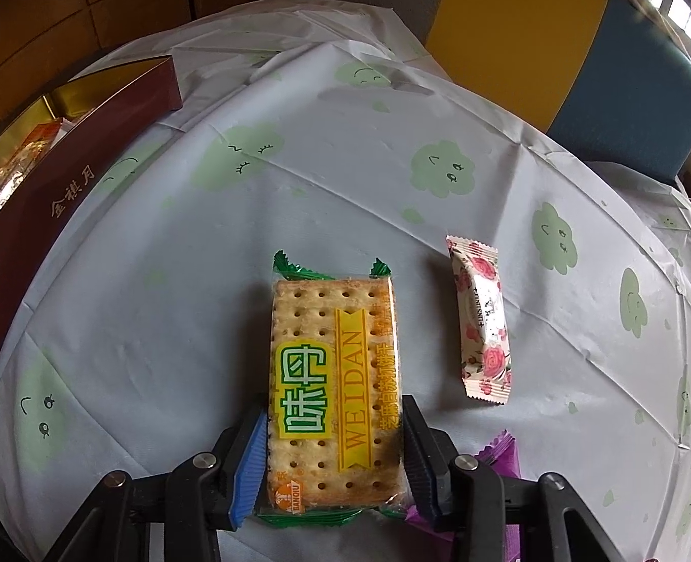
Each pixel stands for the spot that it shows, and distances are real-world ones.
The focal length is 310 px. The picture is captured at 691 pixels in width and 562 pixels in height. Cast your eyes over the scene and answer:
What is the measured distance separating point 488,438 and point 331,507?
0.249ft

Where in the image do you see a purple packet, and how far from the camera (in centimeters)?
(503, 451), 9.8 centimeters

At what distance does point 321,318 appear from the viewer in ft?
0.373

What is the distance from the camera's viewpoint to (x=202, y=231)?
148mm

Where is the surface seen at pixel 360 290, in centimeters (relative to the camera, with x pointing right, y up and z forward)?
(0.6, -0.4, 12.0)

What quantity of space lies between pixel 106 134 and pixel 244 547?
0.249 meters

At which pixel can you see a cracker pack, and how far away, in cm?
(332, 370), 10.4 cm

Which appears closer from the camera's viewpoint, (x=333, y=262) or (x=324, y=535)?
(x=324, y=535)

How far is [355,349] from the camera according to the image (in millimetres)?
108

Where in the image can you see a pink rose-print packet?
[481,319]

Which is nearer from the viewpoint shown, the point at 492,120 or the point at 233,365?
the point at 233,365

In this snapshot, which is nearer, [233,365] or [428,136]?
[233,365]

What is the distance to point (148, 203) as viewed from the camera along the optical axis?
0.149 m

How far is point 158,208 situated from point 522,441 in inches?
8.90

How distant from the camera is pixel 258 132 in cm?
18.8

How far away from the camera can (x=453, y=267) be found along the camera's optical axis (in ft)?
0.489

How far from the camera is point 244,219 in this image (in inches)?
6.05

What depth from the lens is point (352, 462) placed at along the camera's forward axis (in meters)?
0.089

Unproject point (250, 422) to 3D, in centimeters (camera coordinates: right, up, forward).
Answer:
(-3.1, -4.5, 9.0)

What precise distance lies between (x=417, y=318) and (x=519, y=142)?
0.212 m
